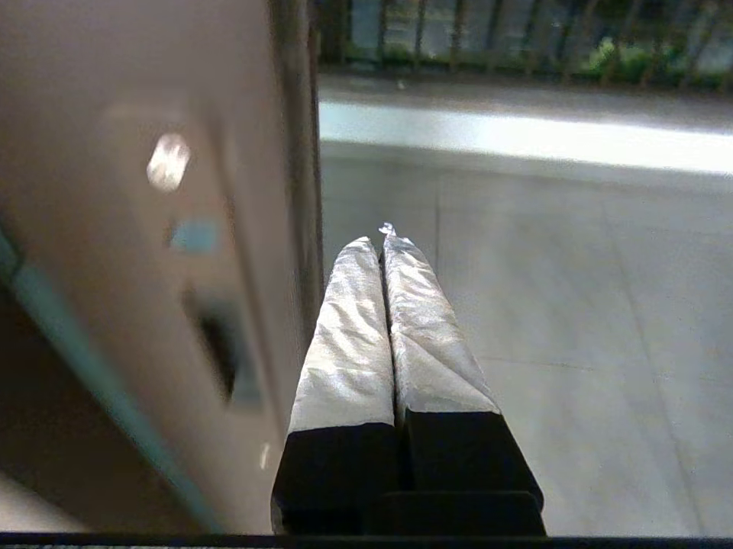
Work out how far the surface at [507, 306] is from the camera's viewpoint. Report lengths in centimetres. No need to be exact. 146 cm
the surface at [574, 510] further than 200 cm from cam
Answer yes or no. no
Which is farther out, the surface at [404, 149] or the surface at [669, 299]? the surface at [404, 149]
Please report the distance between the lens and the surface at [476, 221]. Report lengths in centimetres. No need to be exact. 165 cm
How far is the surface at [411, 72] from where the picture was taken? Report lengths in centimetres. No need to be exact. 181 cm
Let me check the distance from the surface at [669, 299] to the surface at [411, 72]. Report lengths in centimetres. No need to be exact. 112 cm
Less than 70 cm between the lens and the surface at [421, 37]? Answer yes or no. no
